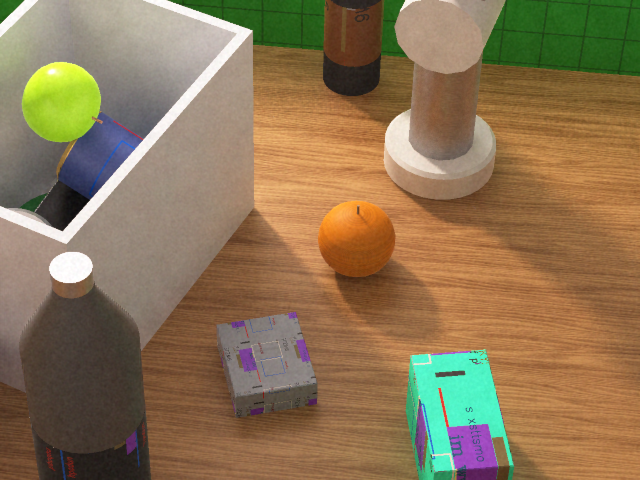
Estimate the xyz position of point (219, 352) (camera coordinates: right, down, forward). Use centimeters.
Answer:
(-9.0, 10.1, 159.5)

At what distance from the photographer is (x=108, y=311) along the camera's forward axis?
1.27 m

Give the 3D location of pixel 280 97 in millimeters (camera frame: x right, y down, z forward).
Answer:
(-41, -148, 1845)

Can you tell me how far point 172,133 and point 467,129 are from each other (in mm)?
346

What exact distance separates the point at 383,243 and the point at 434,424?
23.5 centimetres

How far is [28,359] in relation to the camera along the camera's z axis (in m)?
1.28

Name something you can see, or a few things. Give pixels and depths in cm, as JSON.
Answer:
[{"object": "bottle", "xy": [84, 381], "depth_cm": 126.9}]

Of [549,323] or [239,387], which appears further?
[549,323]

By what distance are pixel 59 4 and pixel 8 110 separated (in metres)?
0.11

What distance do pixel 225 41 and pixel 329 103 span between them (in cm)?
27.5

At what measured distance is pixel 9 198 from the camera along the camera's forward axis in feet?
5.51

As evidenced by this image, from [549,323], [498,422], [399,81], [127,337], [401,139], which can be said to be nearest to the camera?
[127,337]

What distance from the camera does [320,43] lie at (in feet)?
7.01

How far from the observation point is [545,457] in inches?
60.05

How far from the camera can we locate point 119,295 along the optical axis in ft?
4.96

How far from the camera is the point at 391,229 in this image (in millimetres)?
1644

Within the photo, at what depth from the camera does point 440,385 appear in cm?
148.0

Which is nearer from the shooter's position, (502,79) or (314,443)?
(314,443)
